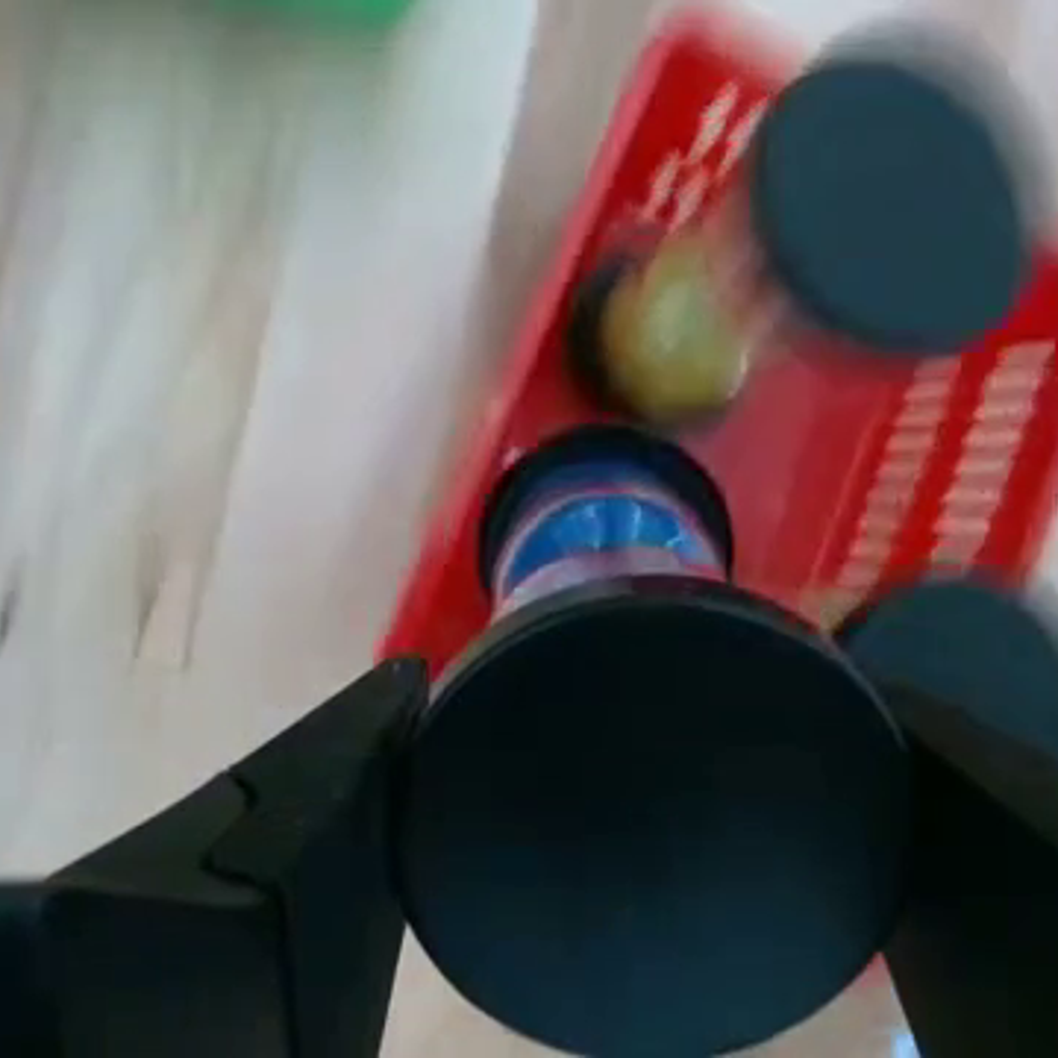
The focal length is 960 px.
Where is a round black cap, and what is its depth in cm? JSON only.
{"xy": [650, 821], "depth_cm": 8.2}
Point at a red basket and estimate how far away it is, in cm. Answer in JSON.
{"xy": [886, 465], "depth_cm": 24.7}
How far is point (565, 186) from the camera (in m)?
0.233
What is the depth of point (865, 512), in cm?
24.6
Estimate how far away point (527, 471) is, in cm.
16.6
